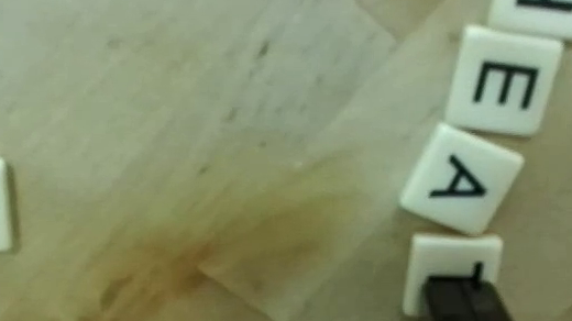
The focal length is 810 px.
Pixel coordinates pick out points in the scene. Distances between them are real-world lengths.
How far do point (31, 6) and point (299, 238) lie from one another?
66mm

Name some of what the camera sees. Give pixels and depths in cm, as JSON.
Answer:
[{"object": "desk", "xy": [216, 22], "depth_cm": 14.8}]

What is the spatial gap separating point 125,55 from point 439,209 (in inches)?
2.66

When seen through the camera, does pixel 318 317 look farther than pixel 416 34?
Yes

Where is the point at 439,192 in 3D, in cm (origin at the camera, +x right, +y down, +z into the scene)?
(3.1, 0.7, 16.1)

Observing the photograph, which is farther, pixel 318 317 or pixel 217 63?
pixel 318 317

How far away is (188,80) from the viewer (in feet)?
0.50

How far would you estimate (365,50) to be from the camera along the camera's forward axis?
15.2cm

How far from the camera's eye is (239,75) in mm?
152

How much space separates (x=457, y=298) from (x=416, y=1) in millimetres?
56

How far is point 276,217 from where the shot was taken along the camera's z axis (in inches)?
6.41

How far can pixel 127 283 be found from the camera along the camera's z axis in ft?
0.54

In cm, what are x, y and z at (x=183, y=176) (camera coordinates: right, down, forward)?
(-2.0, 0.3, 15.8)

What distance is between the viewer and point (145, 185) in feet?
0.52

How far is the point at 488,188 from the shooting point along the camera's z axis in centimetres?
16.1

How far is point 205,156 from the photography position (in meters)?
0.16
